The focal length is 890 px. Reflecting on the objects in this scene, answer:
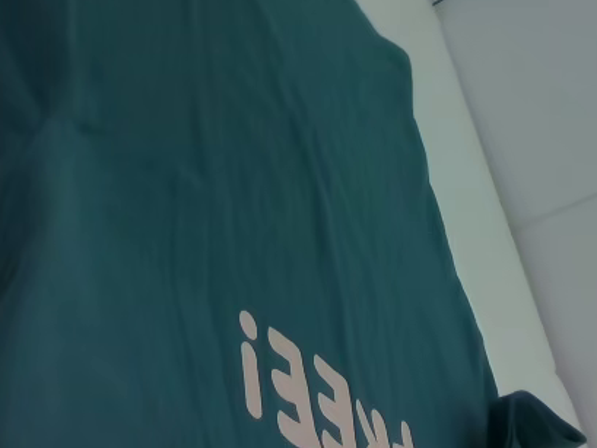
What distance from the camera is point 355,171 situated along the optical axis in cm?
60.3

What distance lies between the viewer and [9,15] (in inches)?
12.01

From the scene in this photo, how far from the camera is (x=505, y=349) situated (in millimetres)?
783

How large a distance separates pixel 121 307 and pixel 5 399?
85mm

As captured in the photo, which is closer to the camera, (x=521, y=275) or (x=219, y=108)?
(x=219, y=108)

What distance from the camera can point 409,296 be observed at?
59.2 cm

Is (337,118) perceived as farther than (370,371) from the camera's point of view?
Yes

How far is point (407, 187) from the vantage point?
705 mm

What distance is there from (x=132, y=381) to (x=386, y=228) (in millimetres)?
345

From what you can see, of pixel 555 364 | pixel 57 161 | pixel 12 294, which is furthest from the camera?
pixel 555 364

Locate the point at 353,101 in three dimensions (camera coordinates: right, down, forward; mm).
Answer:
(42, -93, 671)

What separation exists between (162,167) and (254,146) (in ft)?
0.34

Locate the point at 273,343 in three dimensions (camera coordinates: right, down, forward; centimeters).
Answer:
(-1.1, 5.3, 39.2)

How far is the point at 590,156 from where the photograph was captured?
3.434 ft

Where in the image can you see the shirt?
(186, 205)

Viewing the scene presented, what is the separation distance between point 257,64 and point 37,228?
0.925 feet

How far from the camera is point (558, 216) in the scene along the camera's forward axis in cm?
104.4

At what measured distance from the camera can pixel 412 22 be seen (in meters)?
1.05
